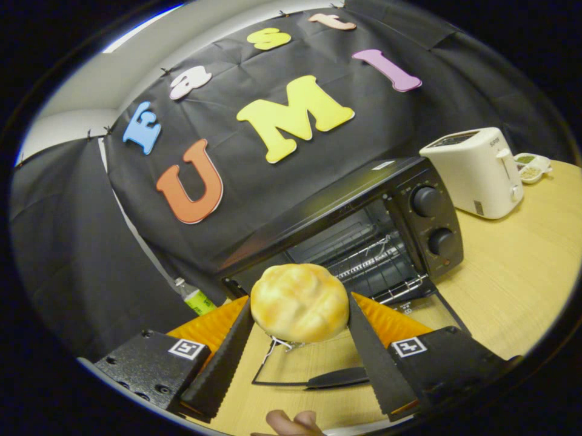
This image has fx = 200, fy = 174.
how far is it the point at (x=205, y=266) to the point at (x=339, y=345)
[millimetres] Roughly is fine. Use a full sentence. The point at (x=205, y=266) and the point at (x=339, y=345) are 638 millimetres apart.
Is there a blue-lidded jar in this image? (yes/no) No
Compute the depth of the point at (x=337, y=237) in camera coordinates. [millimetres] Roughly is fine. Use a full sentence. Looking through the camera, the point at (x=337, y=237) is about 421 millimetres away.
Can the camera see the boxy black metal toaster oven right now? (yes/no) Yes
